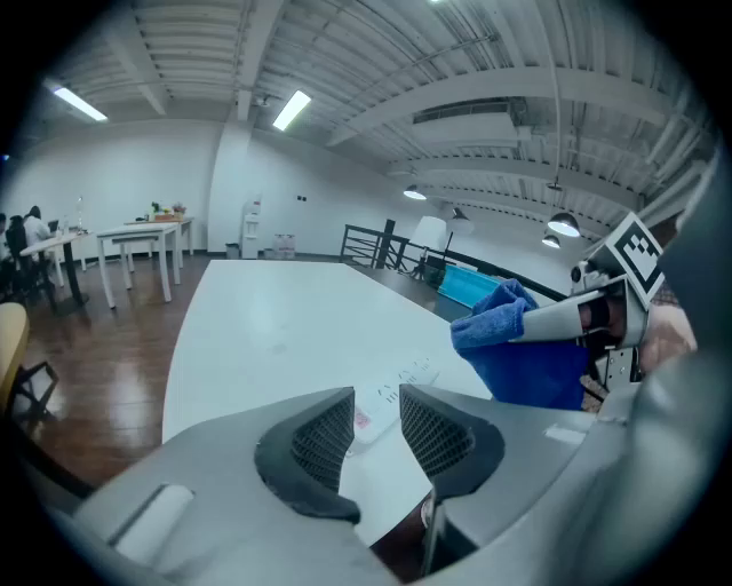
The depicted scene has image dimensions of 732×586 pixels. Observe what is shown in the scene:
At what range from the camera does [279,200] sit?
126.87 inches

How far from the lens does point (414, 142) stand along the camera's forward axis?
8.893 ft

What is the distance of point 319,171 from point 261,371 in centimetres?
448.3

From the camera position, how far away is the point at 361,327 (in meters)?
0.359

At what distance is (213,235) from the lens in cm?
263.3

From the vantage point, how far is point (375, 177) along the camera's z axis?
4110mm

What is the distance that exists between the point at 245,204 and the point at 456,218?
3.883m

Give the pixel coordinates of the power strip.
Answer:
(389, 395)

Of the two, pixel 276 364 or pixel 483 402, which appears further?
pixel 276 364

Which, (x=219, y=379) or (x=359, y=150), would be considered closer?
(x=219, y=379)

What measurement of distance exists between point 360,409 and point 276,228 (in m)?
4.164

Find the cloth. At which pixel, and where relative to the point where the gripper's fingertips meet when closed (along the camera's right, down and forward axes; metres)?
[515, 349], offset (0.122, -0.005, 0.013)

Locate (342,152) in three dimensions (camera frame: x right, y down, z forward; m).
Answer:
(-0.639, -3.383, 3.388)

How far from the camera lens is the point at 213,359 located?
178mm

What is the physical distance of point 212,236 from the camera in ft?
8.615

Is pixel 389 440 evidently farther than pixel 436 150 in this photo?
No

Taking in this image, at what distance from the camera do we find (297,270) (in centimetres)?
60.8

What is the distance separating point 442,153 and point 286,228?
3.753 metres

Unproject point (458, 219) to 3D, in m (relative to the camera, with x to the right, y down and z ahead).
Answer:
(0.434, -0.373, 0.752)
